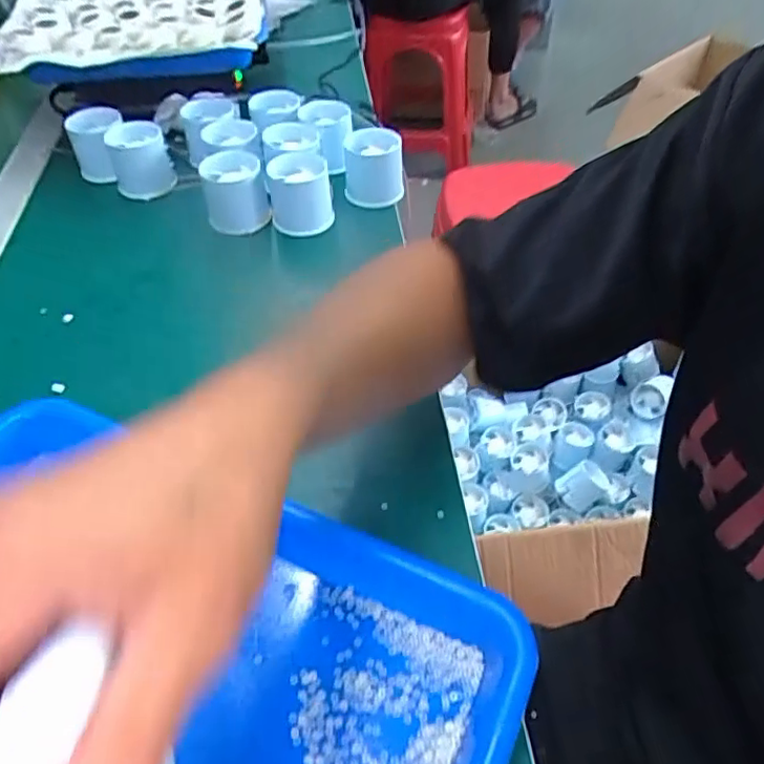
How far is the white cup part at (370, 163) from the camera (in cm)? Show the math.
Edge pixels: (374, 127), (374, 209)
Actual span ≈ 7.7 cm
Apparent span = 209 - 127 = 82 px
Focal length ≈ 620 px
Distance from the camera = focal length * actual span / apparent span = 620 * 7.7 / 82 = 58.2 cm
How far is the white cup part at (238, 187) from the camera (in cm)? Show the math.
Edge pixels: (225, 150), (243, 235)
Actual span ≈ 7.8 cm
Apparent span = sqrt((243 - 225)^2 + (235 - 150)^2) = 87 px
Distance from the camera = focal length * actual span / apparent span = 620 * 7.8 / 87 = 55.6 cm
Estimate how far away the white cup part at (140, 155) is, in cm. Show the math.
Edge pixels: (129, 121), (152, 200)
Actual span ≈ 8.1 cm
Apparent span = sqrt((152 - 129)^2 + (200 - 121)^2) = 82 px
Distance from the camera = focal length * actual span / apparent span = 620 * 8.1 / 82 = 61.2 cm
